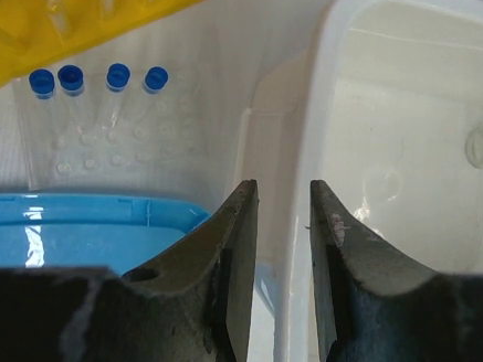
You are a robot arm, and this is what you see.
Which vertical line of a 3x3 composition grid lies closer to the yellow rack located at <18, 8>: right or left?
left
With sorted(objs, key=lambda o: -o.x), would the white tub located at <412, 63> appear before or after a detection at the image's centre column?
before
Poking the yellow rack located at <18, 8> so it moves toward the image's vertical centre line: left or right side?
left
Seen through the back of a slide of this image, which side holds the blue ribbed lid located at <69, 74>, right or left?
right
